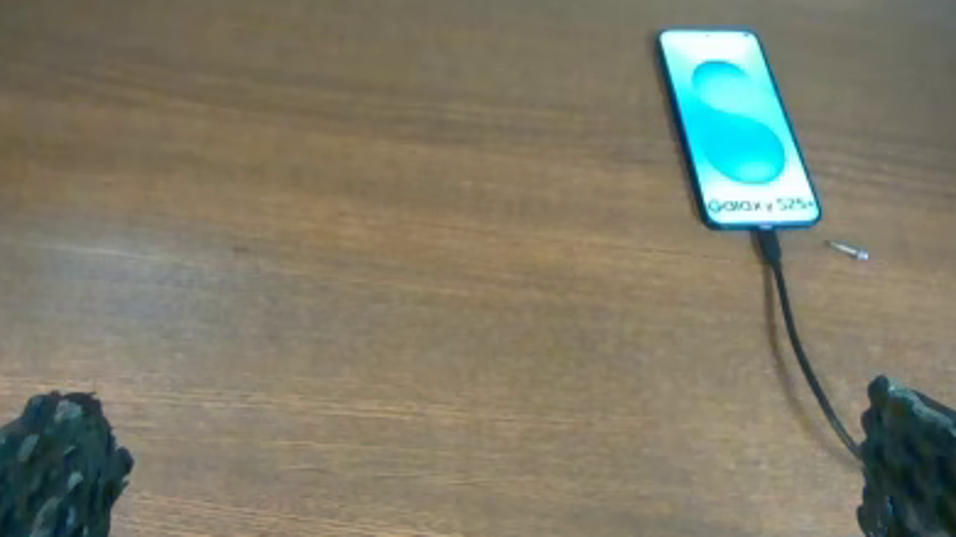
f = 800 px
- The phone at (736, 136): nearer than 70 centimeters to the end effector's fingertips? Reply YES or NO.
= YES
